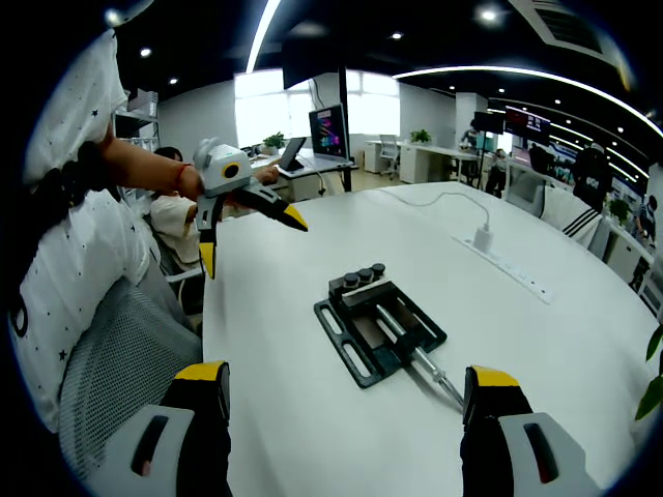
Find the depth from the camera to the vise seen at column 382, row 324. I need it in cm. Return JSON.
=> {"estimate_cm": 27.4}
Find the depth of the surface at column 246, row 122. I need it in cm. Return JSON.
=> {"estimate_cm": 328.2}
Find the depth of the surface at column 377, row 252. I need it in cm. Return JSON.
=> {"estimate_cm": 46.0}
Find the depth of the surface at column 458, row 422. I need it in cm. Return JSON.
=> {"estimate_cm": 16.8}
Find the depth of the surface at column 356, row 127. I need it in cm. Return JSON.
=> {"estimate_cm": 415.5}
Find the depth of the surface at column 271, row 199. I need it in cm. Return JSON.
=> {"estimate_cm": 31.7}
